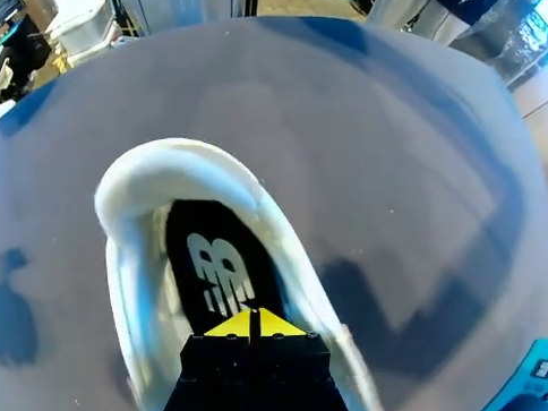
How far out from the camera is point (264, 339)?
0.08m

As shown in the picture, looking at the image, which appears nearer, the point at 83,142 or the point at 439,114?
the point at 83,142

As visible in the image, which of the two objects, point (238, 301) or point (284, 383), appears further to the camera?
point (238, 301)

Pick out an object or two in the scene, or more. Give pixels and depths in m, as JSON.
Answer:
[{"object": "insole", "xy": [216, 275], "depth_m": 0.112}]

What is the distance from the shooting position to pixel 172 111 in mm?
192

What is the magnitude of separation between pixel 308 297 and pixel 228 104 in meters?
0.18

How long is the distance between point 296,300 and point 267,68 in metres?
0.22

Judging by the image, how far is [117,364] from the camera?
13.2cm

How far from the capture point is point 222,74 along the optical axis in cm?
20.8

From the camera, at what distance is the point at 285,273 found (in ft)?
0.29

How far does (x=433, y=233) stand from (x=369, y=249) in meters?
0.08

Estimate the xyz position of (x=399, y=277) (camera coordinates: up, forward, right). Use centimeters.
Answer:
(-6.1, 18.2, 11.0)

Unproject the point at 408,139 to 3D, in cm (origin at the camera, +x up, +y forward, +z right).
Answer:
(7.1, 21.9, 14.3)

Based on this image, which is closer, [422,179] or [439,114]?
[422,179]

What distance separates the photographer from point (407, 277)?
18.3cm

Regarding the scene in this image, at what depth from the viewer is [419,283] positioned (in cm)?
18.3

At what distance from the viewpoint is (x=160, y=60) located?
206 mm

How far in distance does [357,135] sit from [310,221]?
3.81 inches
